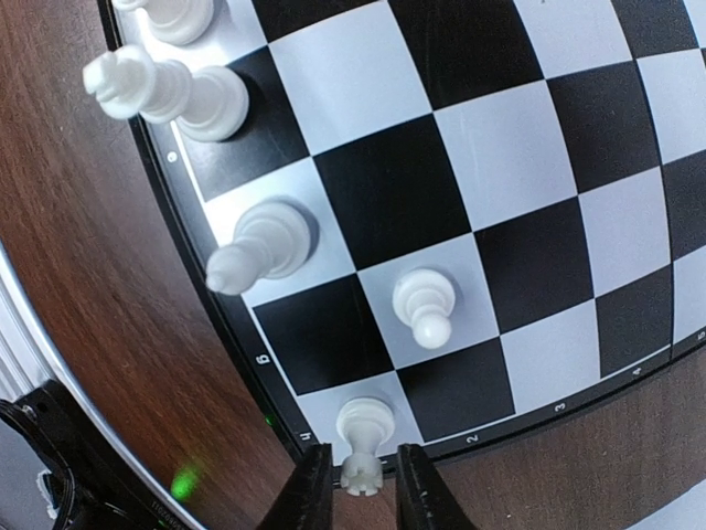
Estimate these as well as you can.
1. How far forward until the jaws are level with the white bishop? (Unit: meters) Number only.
0.006
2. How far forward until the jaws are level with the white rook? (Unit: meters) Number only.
0.007
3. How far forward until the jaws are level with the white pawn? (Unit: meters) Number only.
0.006
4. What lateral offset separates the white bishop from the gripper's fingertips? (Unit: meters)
0.021 left
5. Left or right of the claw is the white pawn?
right
